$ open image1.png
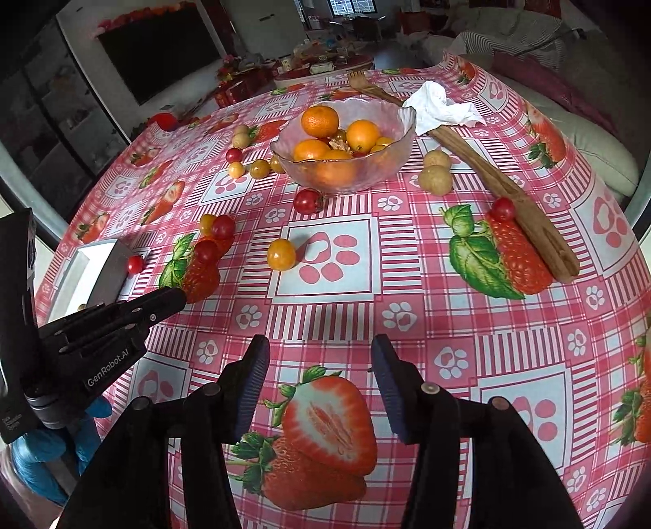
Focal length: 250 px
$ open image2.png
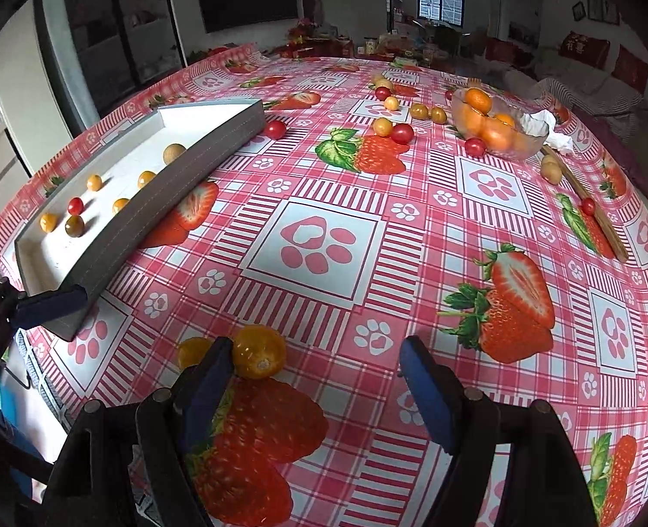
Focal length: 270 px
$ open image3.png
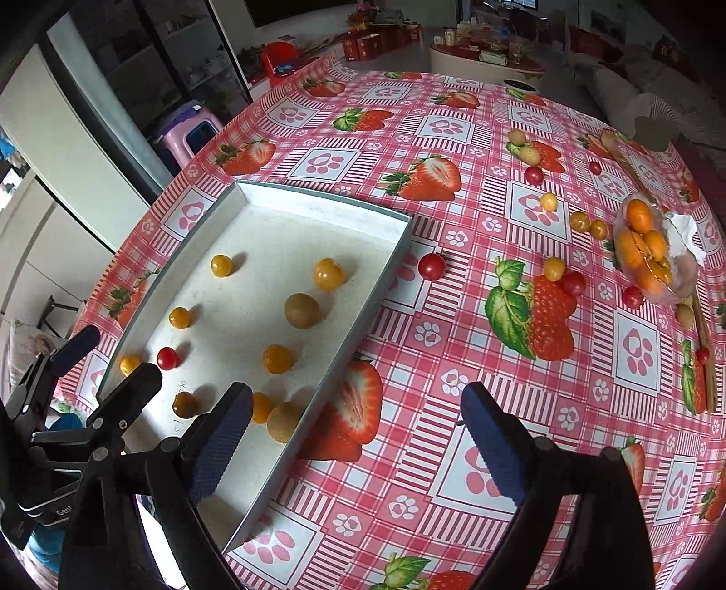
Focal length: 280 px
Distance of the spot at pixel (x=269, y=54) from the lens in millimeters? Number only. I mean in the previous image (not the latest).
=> 2137
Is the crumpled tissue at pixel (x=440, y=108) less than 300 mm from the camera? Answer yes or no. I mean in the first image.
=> Yes
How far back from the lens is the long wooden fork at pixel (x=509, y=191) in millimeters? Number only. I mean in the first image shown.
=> 148
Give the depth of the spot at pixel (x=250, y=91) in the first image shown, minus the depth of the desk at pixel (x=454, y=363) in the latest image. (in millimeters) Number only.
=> 2286
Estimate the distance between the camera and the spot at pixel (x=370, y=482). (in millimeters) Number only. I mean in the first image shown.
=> 93
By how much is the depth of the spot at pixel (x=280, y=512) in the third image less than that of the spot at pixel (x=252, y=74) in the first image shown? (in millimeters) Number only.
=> 2241
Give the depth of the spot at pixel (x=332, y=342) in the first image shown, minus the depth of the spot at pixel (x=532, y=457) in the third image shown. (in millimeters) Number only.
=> 78
